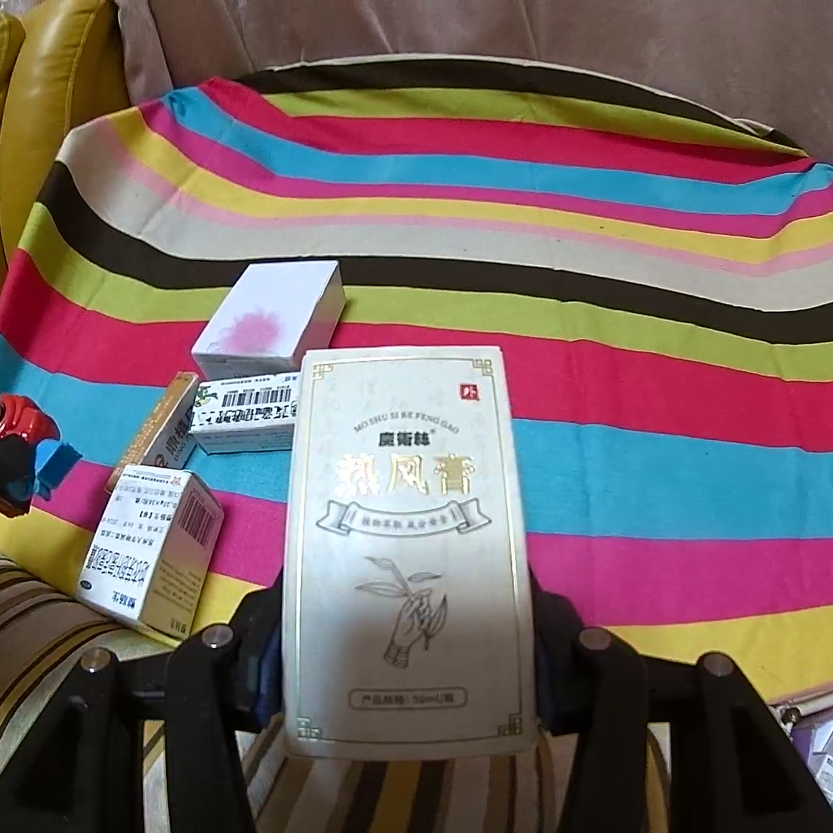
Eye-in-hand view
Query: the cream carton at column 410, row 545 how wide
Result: About 50 millimetres, judging by the image.
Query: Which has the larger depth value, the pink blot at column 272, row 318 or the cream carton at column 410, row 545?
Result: The pink blot sits farther back.
